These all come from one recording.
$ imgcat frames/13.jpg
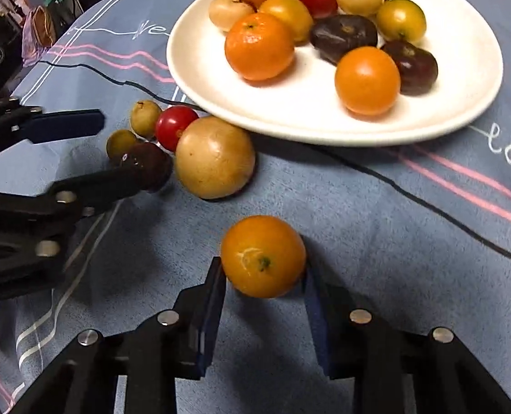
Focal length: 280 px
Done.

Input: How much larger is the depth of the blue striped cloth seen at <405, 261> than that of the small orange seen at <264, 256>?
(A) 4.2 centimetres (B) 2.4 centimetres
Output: B
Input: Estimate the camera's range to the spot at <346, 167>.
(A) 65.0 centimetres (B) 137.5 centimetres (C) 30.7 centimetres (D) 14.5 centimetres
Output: D
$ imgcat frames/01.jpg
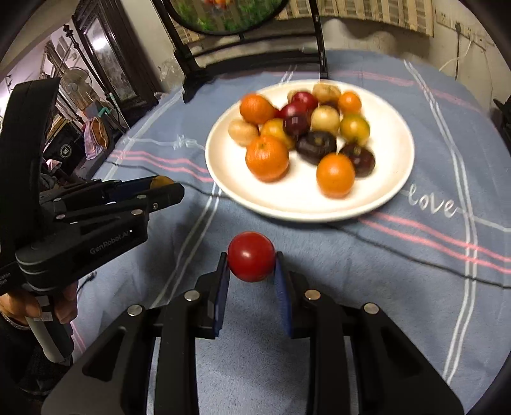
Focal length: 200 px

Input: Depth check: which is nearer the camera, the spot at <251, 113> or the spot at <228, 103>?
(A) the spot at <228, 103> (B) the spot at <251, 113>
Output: B
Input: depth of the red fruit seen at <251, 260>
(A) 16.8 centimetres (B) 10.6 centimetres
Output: B
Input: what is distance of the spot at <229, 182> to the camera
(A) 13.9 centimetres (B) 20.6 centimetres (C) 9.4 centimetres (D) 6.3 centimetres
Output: B
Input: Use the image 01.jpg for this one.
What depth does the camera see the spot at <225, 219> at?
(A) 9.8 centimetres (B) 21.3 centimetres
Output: B
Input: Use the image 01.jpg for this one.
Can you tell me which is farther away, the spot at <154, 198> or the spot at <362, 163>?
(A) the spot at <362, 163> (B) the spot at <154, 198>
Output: A
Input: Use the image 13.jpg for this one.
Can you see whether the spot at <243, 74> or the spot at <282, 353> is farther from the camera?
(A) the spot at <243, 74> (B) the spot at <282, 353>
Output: A
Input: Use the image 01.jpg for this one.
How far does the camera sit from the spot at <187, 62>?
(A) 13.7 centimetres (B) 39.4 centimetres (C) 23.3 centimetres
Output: B
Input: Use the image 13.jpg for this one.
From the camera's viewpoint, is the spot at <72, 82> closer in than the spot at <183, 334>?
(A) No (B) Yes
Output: A
